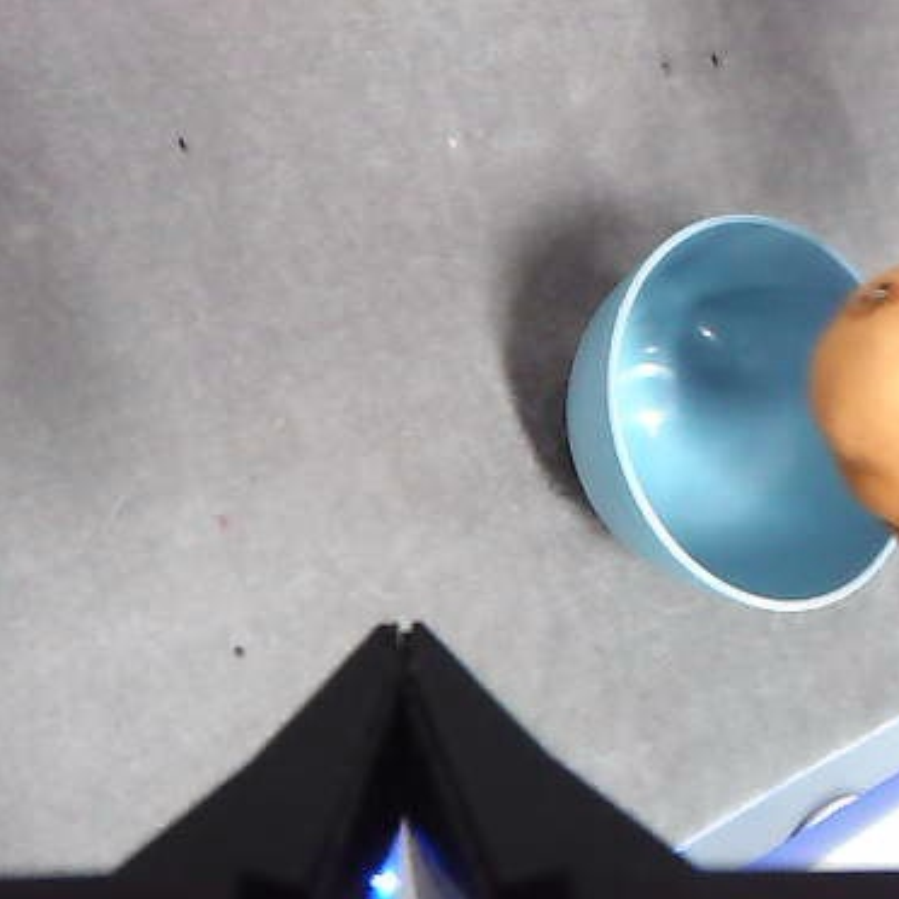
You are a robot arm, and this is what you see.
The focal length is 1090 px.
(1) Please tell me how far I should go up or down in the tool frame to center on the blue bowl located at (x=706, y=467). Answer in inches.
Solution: down by 2.8 in
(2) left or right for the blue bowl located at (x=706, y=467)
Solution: right
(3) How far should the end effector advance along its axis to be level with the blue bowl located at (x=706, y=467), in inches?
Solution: 9.8 in
